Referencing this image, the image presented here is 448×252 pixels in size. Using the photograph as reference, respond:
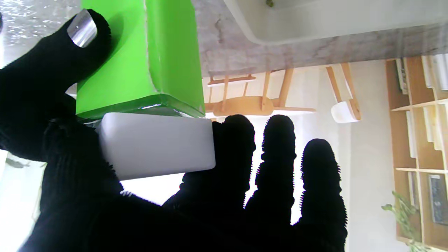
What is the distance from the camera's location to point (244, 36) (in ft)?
1.100

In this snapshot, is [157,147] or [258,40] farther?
[258,40]

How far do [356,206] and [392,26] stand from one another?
11.55 inches

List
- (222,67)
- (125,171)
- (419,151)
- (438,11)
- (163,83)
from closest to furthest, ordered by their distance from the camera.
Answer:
(125,171) < (163,83) < (438,11) < (419,151) < (222,67)

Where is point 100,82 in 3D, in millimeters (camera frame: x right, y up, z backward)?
(-63, 25, -101)

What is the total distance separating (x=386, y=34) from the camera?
30.2cm

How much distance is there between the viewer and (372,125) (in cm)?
37.1

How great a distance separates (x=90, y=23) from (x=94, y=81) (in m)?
0.031

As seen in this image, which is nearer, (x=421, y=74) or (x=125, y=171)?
(x=125, y=171)

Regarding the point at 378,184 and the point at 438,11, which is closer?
the point at 438,11

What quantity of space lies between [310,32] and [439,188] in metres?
0.335

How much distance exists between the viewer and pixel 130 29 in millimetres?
99

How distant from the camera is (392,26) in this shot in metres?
0.209

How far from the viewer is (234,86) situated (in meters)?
0.559

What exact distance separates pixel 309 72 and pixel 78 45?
18.88 inches

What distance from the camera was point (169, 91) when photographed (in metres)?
0.098

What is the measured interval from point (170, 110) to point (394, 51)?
1.515 feet

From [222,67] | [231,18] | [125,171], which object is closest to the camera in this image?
[125,171]

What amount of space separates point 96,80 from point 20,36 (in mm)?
453

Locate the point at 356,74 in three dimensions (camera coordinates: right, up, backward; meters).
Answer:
(0.299, 0.118, -0.414)

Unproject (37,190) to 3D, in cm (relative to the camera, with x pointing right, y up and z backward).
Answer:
(-76.4, -26.1, -79.2)

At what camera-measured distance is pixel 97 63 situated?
0.321 ft

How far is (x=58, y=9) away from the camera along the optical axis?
0.917 ft
